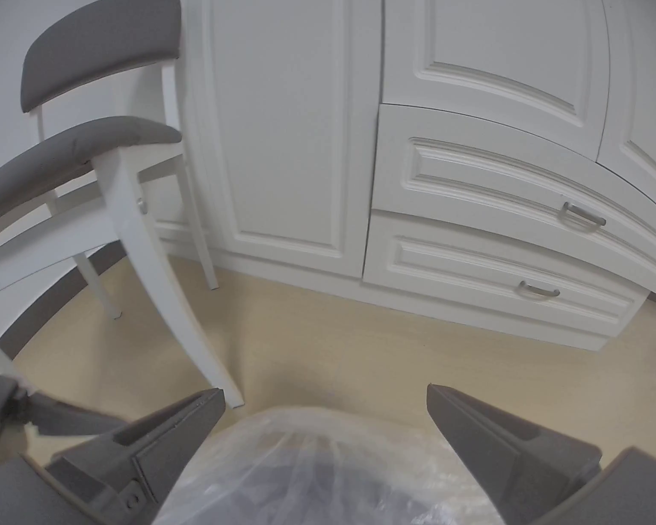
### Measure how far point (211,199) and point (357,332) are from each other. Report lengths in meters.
0.498 meters

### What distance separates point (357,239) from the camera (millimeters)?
469 millimeters

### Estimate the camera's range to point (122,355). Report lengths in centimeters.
39.1 centimeters

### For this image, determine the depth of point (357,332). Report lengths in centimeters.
49.4 centimeters

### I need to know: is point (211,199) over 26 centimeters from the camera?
yep

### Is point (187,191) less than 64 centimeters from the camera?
yep

